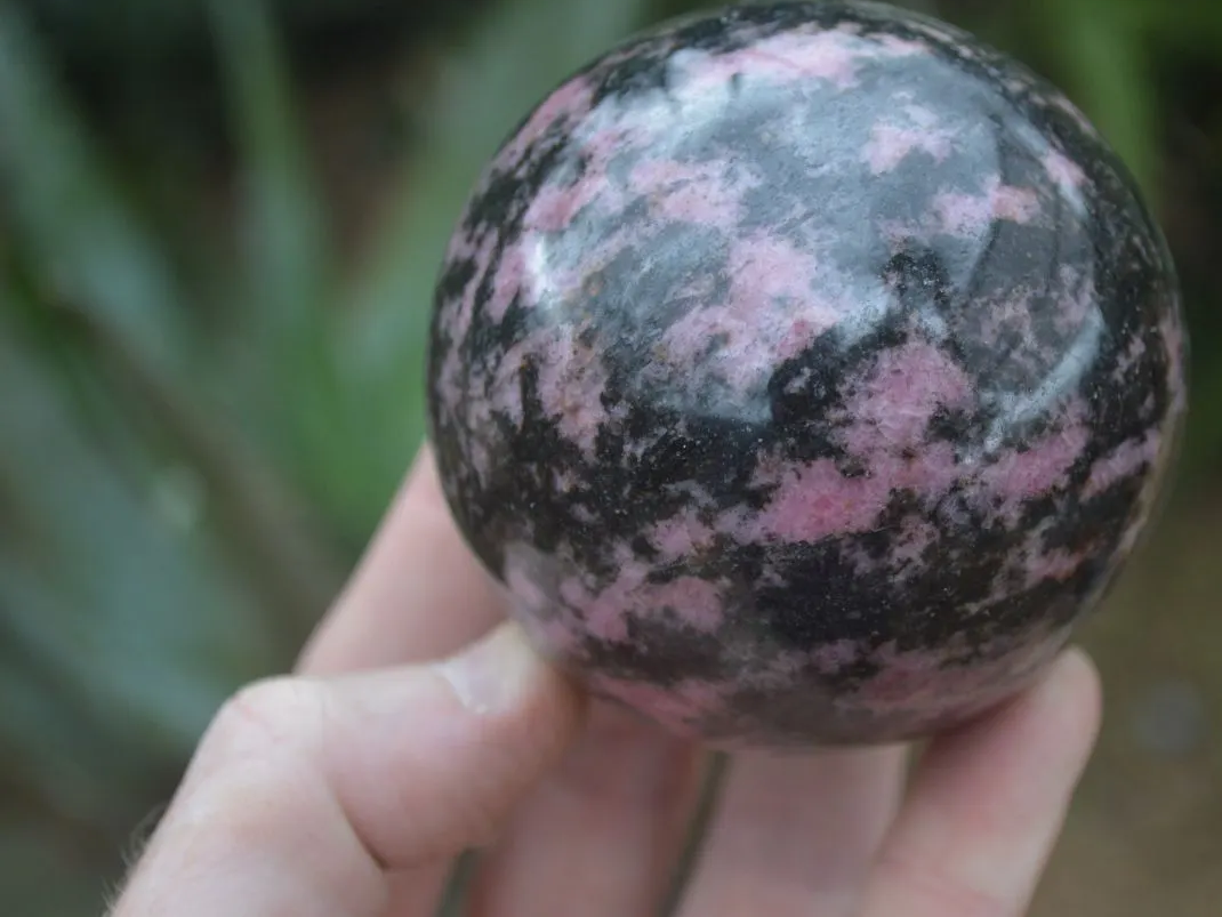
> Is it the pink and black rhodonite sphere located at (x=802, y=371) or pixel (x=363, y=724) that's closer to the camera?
The pink and black rhodonite sphere located at (x=802, y=371).
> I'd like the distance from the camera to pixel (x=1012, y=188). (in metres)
0.185 m.
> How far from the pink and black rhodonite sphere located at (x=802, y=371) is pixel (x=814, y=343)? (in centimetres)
0.3 cm.
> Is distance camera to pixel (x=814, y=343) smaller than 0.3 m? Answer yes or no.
Yes.
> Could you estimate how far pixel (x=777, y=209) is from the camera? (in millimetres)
181 mm.
